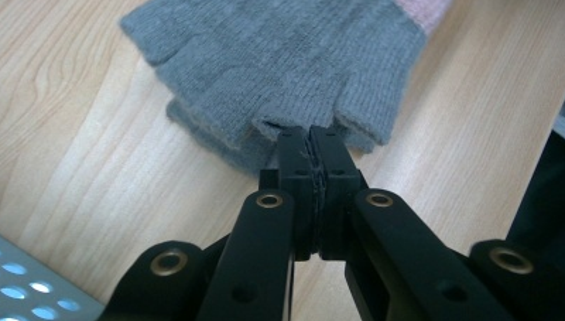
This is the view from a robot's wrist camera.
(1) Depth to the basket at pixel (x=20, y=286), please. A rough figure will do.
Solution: 13 cm
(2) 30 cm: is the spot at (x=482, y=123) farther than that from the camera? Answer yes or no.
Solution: no
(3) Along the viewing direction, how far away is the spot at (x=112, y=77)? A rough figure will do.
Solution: 18 cm
